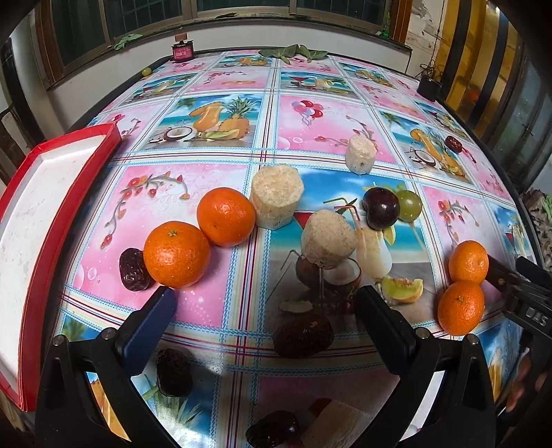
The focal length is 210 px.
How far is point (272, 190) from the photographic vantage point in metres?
0.11

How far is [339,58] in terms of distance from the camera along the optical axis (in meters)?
0.43

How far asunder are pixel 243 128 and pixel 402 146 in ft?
0.61

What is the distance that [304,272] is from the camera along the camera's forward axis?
0.12 metres

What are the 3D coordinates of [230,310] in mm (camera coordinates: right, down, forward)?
(-19, 46, 109)

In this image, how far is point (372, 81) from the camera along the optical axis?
345mm

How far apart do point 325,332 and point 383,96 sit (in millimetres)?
400

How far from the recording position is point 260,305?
111 mm

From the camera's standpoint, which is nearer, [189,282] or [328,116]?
[189,282]

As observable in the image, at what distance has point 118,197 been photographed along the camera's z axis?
0.15 meters

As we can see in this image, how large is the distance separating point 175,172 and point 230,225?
0.304 feet

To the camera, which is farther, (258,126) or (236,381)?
(258,126)

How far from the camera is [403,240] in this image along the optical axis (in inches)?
5.33

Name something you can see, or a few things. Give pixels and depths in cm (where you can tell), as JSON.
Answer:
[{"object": "red-rimmed white tray", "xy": [45, 221]}, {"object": "dark plum", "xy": [381, 207], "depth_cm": 12.6}, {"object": "dark date", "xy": [133, 264], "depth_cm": 10.5}, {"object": "green grape", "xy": [409, 205], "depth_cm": 13.2}, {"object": "pink box", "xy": [183, 52], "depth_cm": 39.6}]

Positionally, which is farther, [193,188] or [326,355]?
[193,188]

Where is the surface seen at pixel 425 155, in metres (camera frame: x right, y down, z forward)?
(0.199, -0.088, 0.199)

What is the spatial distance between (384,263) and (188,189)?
0.15 metres

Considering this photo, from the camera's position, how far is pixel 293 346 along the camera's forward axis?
3.40 inches
